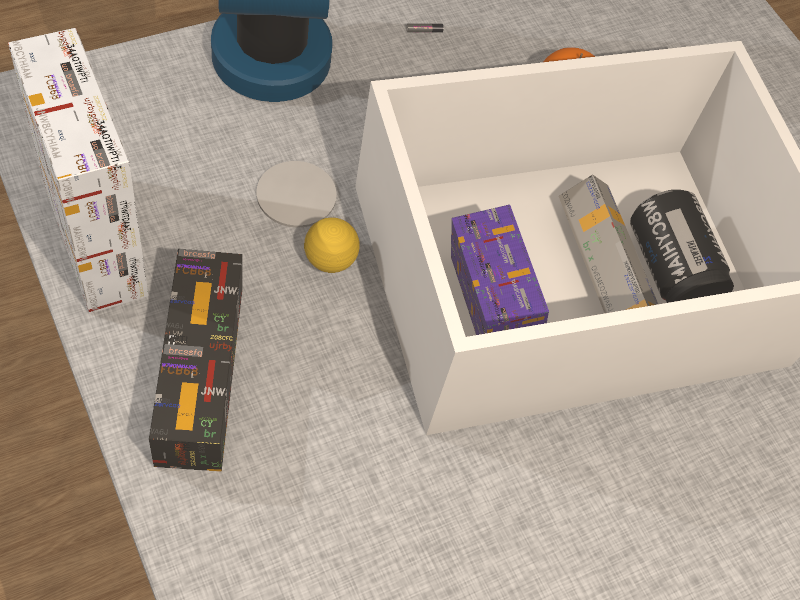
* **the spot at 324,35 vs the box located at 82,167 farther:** spot at 324,35
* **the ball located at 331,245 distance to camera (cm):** 109
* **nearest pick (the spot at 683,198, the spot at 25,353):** spot at 683,198
